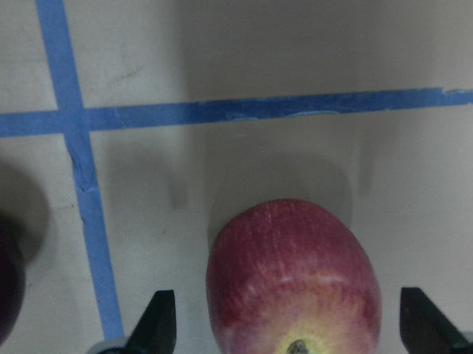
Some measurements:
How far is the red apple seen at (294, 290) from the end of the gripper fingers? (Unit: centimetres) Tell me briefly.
About 2.9 centimeters from the red apple seen at (294, 290).
